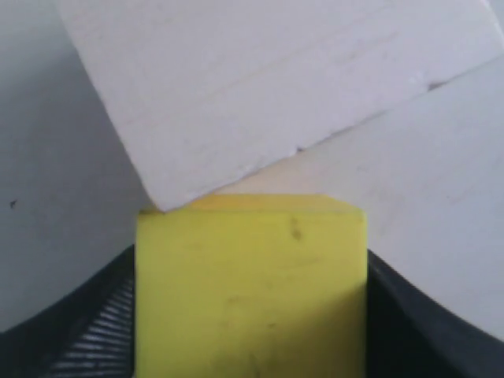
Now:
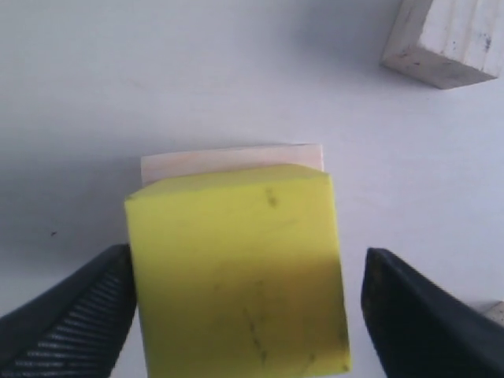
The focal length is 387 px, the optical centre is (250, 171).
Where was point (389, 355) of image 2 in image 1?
on the gripper
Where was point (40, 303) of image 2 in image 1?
on the gripper
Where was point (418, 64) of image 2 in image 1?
out of view
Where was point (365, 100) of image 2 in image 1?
out of view
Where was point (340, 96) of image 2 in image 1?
out of view
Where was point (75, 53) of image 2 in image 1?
out of view
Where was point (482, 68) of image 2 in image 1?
out of view
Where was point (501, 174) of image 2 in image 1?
out of view
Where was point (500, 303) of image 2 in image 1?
out of view
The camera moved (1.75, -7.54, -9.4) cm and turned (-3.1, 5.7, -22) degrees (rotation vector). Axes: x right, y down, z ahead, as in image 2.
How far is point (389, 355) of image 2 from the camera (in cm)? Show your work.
Same point in image 1: it moves with the camera, so can't triangulate
Estimated depth ≈ 10.1 cm
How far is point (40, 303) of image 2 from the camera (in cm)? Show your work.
Same point in image 1: it moves with the camera, so can't triangulate
Estimated depth ≈ 8.1 cm
